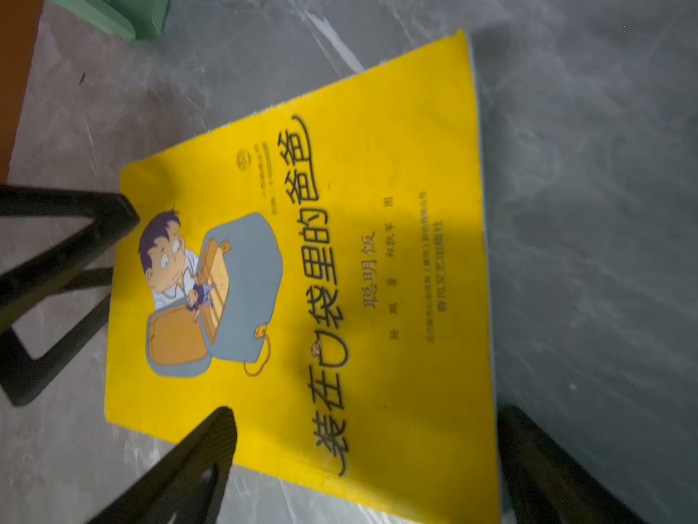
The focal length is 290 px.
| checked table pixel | Checked table not found |
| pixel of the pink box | Not in the image |
